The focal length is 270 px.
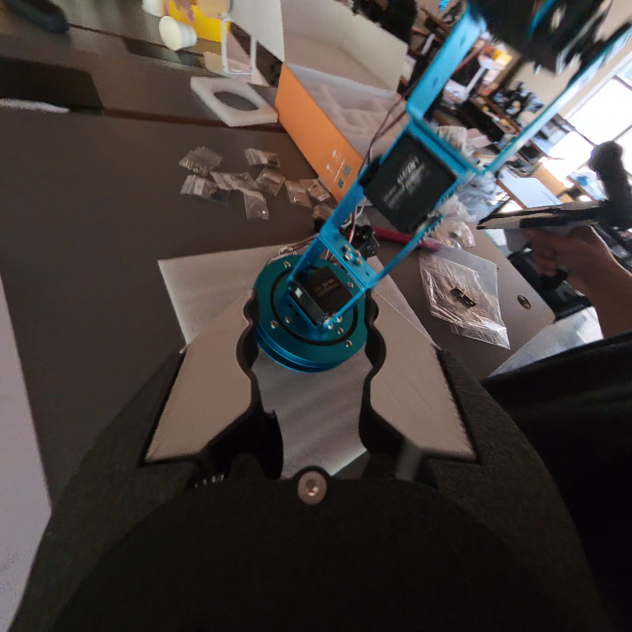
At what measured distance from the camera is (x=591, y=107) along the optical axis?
168.36 inches

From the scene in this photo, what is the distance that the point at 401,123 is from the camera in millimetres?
614

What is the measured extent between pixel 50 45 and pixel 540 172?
6388 mm

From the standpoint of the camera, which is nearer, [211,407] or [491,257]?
[211,407]

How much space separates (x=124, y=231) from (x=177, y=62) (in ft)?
3.817

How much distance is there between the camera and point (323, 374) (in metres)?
0.302

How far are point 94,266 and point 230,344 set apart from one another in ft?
0.890

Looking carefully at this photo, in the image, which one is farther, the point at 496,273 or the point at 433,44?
the point at 433,44

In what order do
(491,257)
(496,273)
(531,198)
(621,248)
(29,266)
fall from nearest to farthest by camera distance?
(29,266)
(496,273)
(491,257)
(621,248)
(531,198)

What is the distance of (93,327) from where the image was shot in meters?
0.244

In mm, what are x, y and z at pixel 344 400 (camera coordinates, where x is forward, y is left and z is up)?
(296, -31, -95)

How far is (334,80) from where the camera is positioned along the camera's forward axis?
56.4 centimetres

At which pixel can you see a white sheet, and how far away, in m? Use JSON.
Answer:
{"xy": [205, 283], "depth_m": 0.304}

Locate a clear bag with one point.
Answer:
(461, 301)

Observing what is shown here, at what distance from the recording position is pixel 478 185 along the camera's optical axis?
67.5cm

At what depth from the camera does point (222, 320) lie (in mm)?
106

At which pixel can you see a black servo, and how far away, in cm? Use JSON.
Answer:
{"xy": [407, 181], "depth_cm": 15.4}

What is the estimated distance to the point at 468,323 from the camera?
0.447 m

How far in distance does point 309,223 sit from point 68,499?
418mm

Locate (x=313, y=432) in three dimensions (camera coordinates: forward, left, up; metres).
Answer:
(0.267, 0.003, -0.118)
